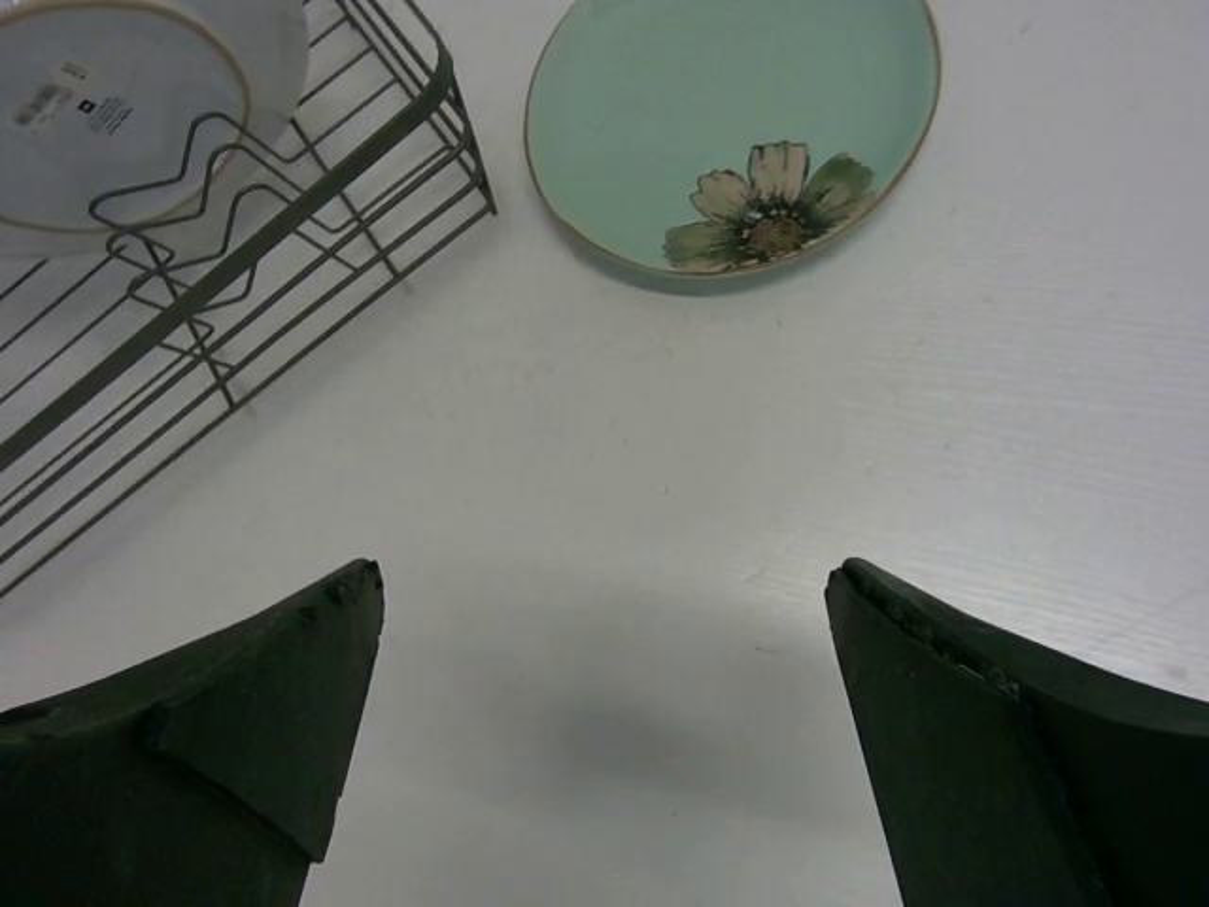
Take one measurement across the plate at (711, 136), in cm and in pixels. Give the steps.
Physical span ≈ 19.1 cm
Opposite edges: (526, 137), (922, 137)
Span in the image = 922 − 526 = 396 px
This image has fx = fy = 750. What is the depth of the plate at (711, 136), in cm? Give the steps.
Distance from the camera = focal length × physical span ÷ span in the image = 750 × 19.1 ÷ 396 = 36.2 cm
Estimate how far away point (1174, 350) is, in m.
0.296
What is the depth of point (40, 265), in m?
0.447
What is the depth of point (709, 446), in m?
0.332
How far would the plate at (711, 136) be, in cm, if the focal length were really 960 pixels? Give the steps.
Distance from the camera = focal length × physical span ÷ span in the image = 960 × 19.1 ÷ 396 = 46.3 cm
